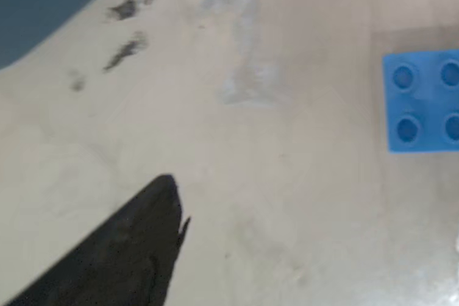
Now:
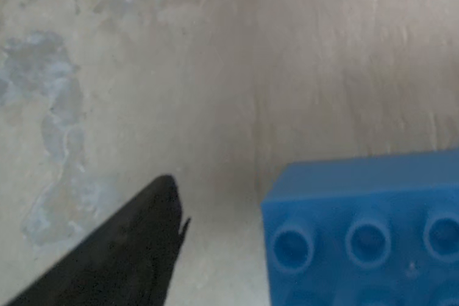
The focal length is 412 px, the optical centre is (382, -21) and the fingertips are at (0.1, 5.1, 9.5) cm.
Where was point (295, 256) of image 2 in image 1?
[405, 82]
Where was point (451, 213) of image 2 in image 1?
out of view
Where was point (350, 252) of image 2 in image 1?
[440, 79]
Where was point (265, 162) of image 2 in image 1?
[377, 52]
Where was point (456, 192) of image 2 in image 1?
out of view
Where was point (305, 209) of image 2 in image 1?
[411, 58]
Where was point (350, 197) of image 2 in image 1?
[439, 53]
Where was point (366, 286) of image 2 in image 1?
[450, 103]
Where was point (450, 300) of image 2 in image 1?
out of view
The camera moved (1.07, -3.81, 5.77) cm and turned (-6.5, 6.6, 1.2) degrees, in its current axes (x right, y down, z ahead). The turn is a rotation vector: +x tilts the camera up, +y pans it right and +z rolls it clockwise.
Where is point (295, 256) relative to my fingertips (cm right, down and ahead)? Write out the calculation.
In image 1: (405, 82)
Lens distortion: small
Corrected for the turn = (405, 82) rotated by (6.5, -6.6, -1.2) degrees = (359, 33)
Shift in y = 33 - 256 = -223 px
Pixels from centre = 33 - (-21) = 54 px
Depth = (focal length * move down - pixels from centre * move ahead) / shift = (412 * (-3.81) - 54 * 5.77) / (-223) = (-1569.72 - 311.58) / (-223) = -1881.3 / (-223) = 8.4 cm
Right of the camera: about -1.8 cm
Down from the camera: about 5.3 cm
From the fingertips = (right, down, depth) - fingertips = (-1.8, 5.3, 8.4) - (0.1, 5.1, 9.5) = (-1.9, 0.2, -1.1) cm
Would the fingertips close on that exact spot? yes
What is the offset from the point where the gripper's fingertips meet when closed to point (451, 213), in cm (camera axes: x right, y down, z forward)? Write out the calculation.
In image 1: out of view, so can't triangulate
Depth: about 8.8 cm
Right of the camera: about 1.5 cm
Down from the camera: about 4.6 cm
From the fingertips = (right, down, depth) - fingertips = (1.5, 4.6, 8.8) - (0.1, 5.1, 9.5) = (1.4, -0.5, -0.7) cm
Would the fingertips close on that exact spot? yes
